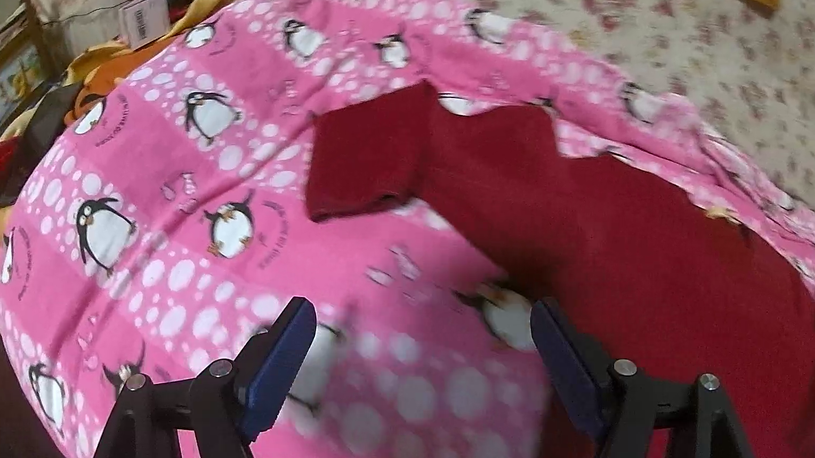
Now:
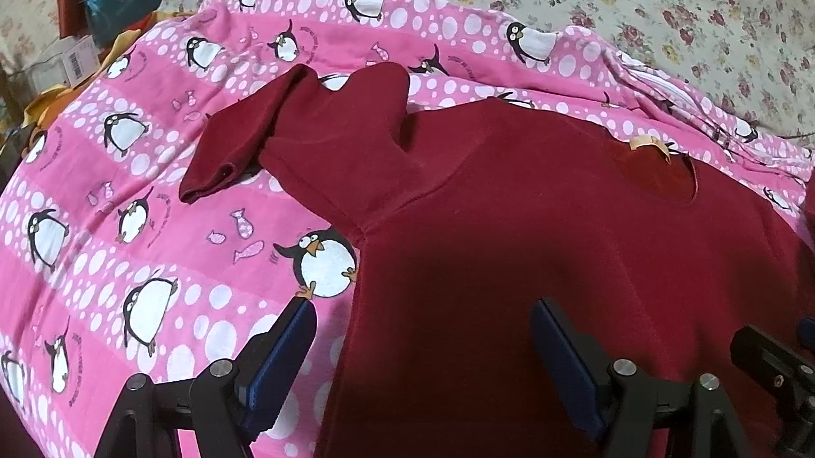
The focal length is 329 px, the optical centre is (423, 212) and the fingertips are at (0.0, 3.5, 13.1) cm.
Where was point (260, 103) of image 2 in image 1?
[401, 119]
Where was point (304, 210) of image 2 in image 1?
[475, 255]
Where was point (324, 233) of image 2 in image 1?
[504, 282]
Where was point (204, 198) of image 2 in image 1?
[342, 221]
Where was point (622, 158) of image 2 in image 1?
[701, 224]
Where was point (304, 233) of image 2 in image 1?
[481, 280]
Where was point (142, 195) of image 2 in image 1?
[238, 197]
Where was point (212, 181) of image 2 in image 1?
[362, 205]
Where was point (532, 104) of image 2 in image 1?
[634, 161]
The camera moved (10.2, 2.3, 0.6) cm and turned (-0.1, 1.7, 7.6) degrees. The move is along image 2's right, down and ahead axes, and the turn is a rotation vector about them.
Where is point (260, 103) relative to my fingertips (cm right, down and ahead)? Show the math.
Same point in image 1: (401, 119)
Lens distortion: too large to triangulate
Estimated depth ≈ 25.2 cm
Right of the camera ≈ -14.3 cm
Down from the camera ≈ -9.7 cm
From the fingertips = (right, down, depth) − fingertips = (-14.3, -9.7, 25.2) − (0.0, 3.5, 13.1) = (-14.3, -13.2, 12.1) cm
Would the fingertips close on that exact spot? no
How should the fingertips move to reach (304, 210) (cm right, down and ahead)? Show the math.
Same point in image 1: (475, 255)
Lens distortion: small
With the camera's turn undone = (475, 255) rotated by (0.1, -1.7, -7.6) degrees = (470, 248)
Disparity in x = 470 − 304 = 166 px
Pixels from centre = 470 − 423 = 47 px
Depth = (focal length × move right − pixels from centre × move ahead) ÷ disparity = (329 × 10.2 − 47 × 0.6) ÷ 166 = (3355.8 − 28.2) ÷ 166 = 3327.6 ÷ 166 = 20.0 cm
Right of the camera ≈ -7.6 cm
Down from the camera ≈ -0.1 cm
From the fingertips = (right, down, depth) − fingertips = (-7.6, -0.1, 20.0) − (0.0, 3.5, 13.1) = (-7.6, -3.6, 6.9) cm
Would the fingertips close on that exact spot? no
